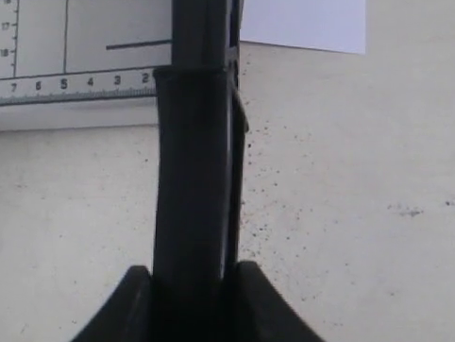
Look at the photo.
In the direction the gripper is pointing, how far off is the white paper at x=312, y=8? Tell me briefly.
Still 8 centimeters.

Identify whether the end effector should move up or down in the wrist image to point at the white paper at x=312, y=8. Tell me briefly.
I'd say up.

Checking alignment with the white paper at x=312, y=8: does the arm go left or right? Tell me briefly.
Easy: right.

